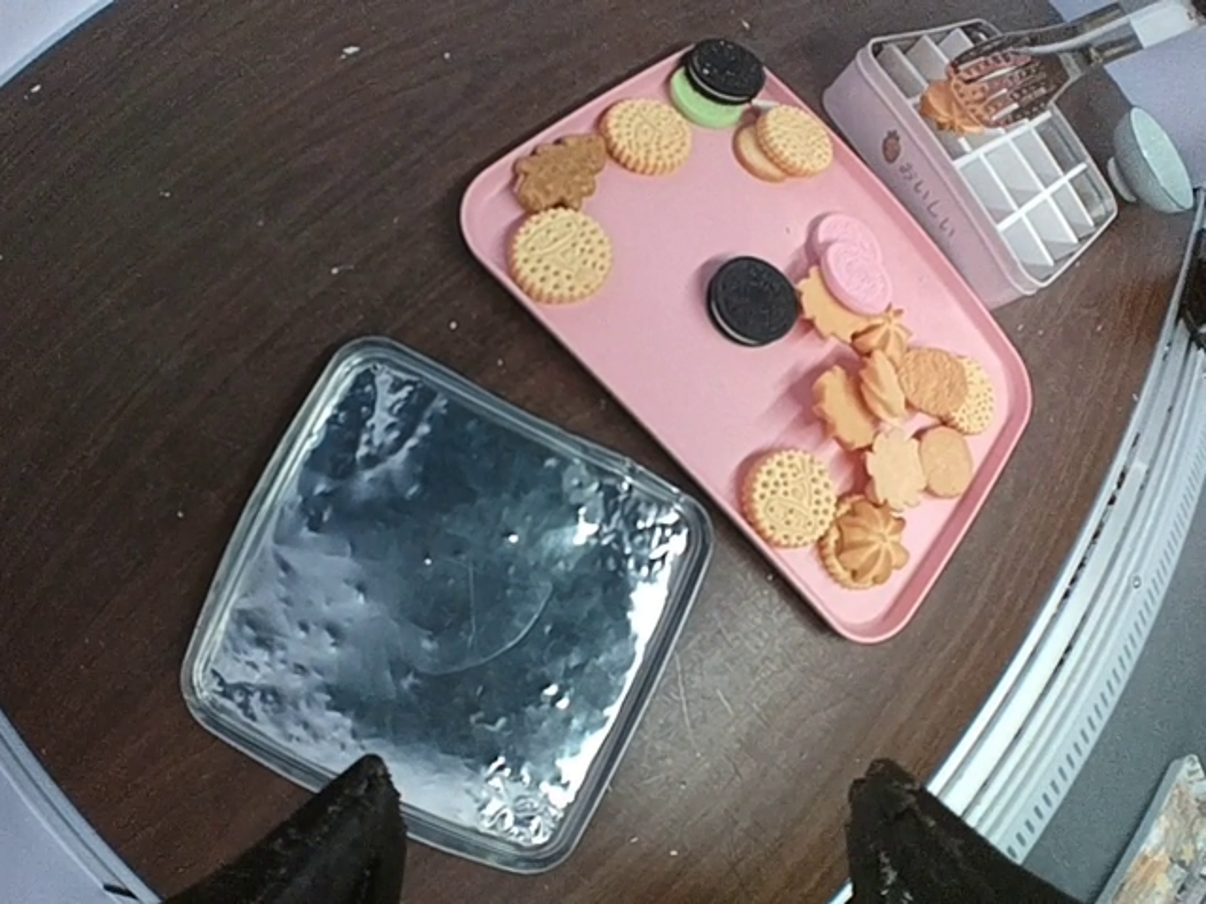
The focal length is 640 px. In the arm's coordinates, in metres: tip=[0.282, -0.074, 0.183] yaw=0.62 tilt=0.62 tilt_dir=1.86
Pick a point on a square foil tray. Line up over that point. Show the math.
Square foil tray: pixel (455, 588)
Going straight down, the gripper lands at: (532, 658)
Offset right in the image ≈ -0.033 m
Offset up in the image ≈ 0.030 m
Image right, in the arm's axes = (cos(yaw), sin(yaw)) = (cos(0.62), sin(0.62)) = (0.814, 0.581)
Image up, in the arm's axes = (-sin(yaw), cos(yaw)) = (-0.581, 0.814)
Move = offset right × image right + offset up × image up = -0.033 × (0.814, 0.581) + 0.030 × (-0.581, 0.814) = (-0.044, 0.005) m
New position = tip + move = (0.282, -0.074) + (-0.044, 0.005) = (0.238, -0.069) m
Length of the move = √((-0.044)² + 0.005²) = 0.044 m
Lined up before the move (within 0.02 m)? 0.044 ≥ 0.02, so no
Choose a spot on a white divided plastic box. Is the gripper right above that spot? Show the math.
White divided plastic box: pixel (1014, 198)
Going straight down, the gripper lands at: (532, 658)
Offset right in the image ≈ 0.287 m
Offset up in the image ≈ 0.262 m
Image right, in the arm's axes = (cos(yaw), sin(yaw)) = (cos(0.62), sin(0.62)) = (0.814, 0.581)
Image up, in the arm's axes = (-sin(yaw), cos(yaw)) = (-0.581, 0.814)
Move = offset right × image right + offset up × image up = 0.287 × (0.814, 0.581) + 0.262 × (-0.581, 0.814) = (0.081, 0.380) m
New position = tip + move = (0.282, -0.074) + (0.081, 0.380) = (0.363, 0.306) m
Length of the move = √(0.081² + 0.380²) = 0.389 m
Lined up (within 0.02 m)? 0.389 ≥ 0.02, so no
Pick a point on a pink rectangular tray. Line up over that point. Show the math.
Pink rectangular tray: pixel (722, 403)
Going straight down, the gripper lands at: (532, 658)
Offset right in the image ≈ 0.088 m
Offset up in the image ≈ 0.117 m
Image right, in the arm's axes = (cos(yaw), sin(yaw)) = (cos(0.62), sin(0.62)) = (0.814, 0.581)
Image up, in the arm's axes = (-sin(yaw), cos(yaw)) = (-0.581, 0.814)
Move = offset right × image right + offset up × image up = 0.088 × (0.814, 0.581) + 0.117 × (-0.581, 0.814) = (0.004, 0.146) m
New position = tip + move = (0.282, -0.074) + (0.004, 0.146) = (0.286, 0.072) m
Length of the move = √(0.004² + 0.146²) = 0.146 m
Lined up before the move (within 0.02 m)? 0.146 ≥ 0.02, so no
